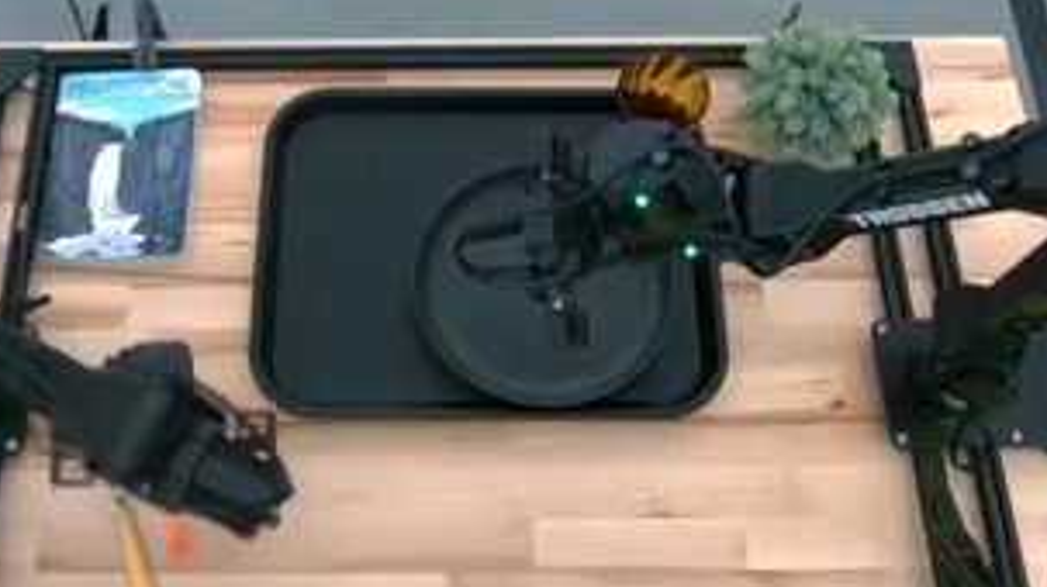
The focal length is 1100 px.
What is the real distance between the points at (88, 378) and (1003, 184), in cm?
59.8
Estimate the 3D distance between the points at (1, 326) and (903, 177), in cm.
59.9
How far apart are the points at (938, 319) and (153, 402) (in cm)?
64.5
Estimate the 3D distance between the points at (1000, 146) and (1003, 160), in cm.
1.1
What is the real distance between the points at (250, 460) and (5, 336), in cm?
20.0
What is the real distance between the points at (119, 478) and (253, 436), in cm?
18.7
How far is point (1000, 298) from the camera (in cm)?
86.1
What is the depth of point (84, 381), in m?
0.715
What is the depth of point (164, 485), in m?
0.761
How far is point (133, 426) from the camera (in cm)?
72.3
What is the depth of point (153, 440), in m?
0.729
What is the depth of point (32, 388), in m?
0.699
